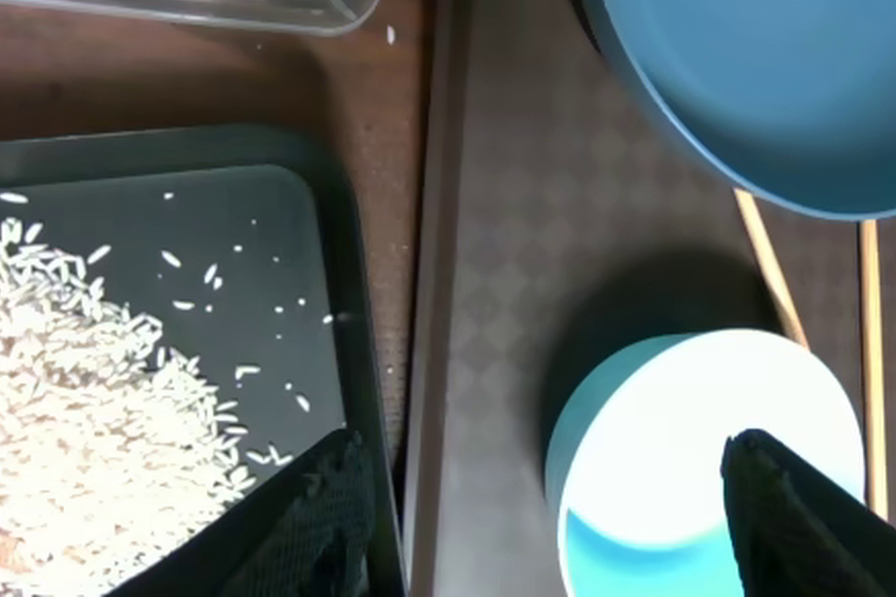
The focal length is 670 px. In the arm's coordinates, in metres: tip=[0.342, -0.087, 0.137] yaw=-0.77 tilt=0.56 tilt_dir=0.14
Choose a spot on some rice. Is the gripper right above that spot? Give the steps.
Rice: at (62, 470)
Where the gripper would land: (391, 317)
Error right in the image ≈ -0.093 m
Error up in the image ≈ -0.039 m
Image right, in the arm's axes = (cos(yaw), sin(yaw)) = (cos(-0.77), sin(-0.77)) = (0.718, -0.696)
Image up, in the arm's axes = (-sin(yaw), cos(yaw)) = (0.696, 0.718)
Move = error right · image right + error up · image up = -0.093 · (0.718, -0.696) + (-0.039) · (0.696, 0.718) = (-0.094, 0.037) m
Goal = tip + move = (0.342, -0.087) + (-0.094, 0.037) = (0.248, -0.050) m
Length of the move = √((-0.094)² + 0.037²) = 0.101 m
Lined up (within 0.02 m)? 0.101 ≥ 0.02, so no
